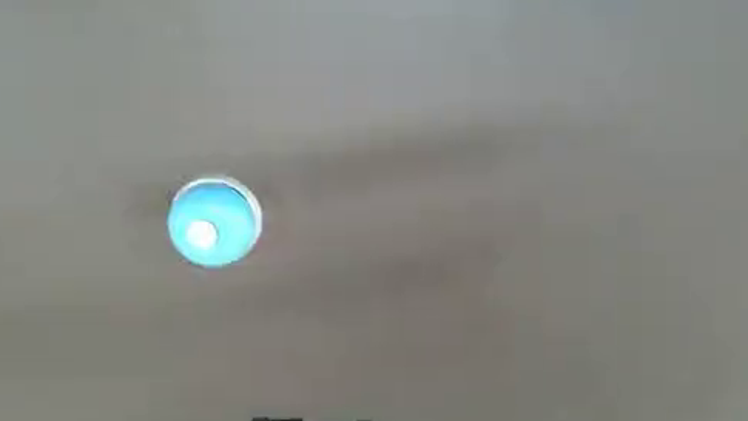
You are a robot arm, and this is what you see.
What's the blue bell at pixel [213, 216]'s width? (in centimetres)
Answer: I'd estimate 6.3 centimetres.
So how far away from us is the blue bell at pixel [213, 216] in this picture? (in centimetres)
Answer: 39.5 centimetres from the camera.
